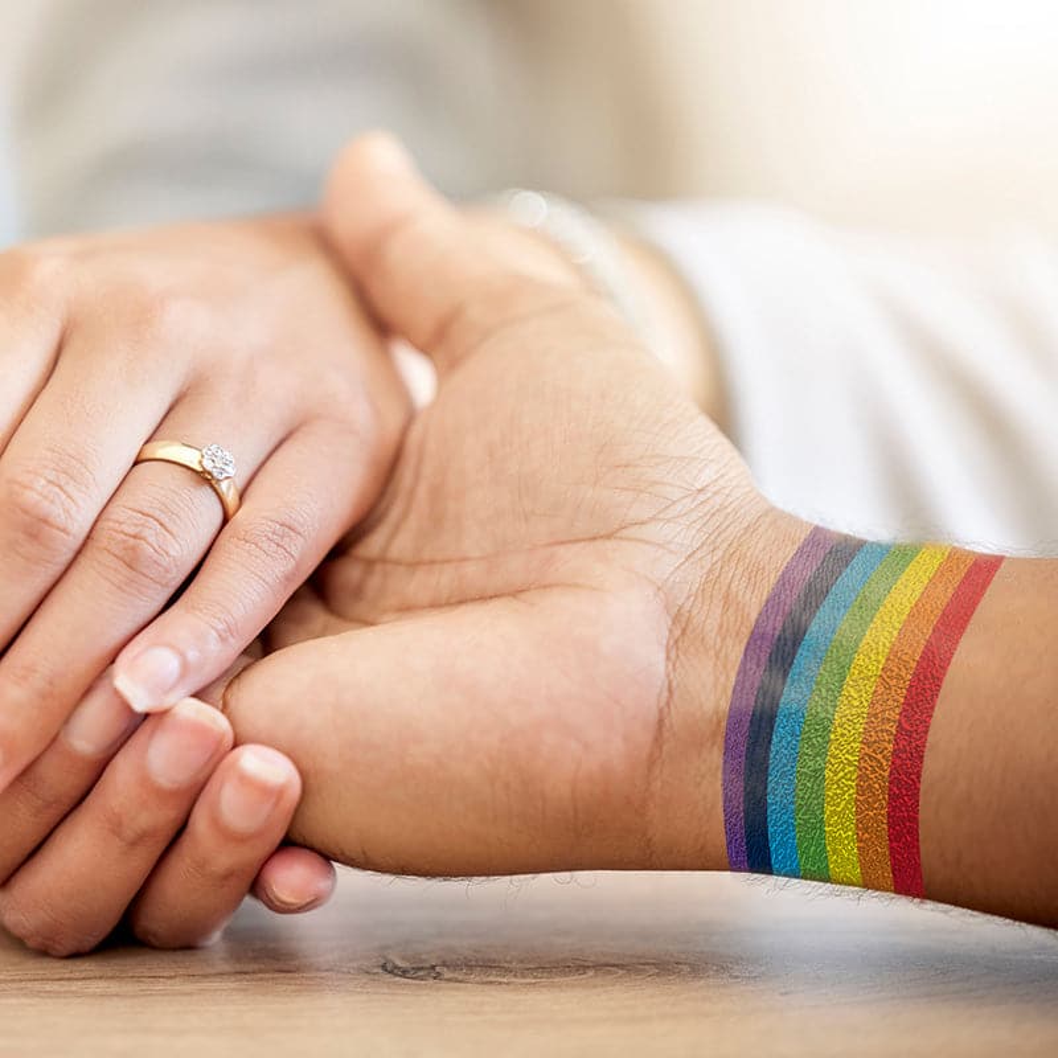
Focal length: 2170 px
Question: Which is nearer to us in this shot, the silver bracelet or the gold ring?
Answer: gold ring

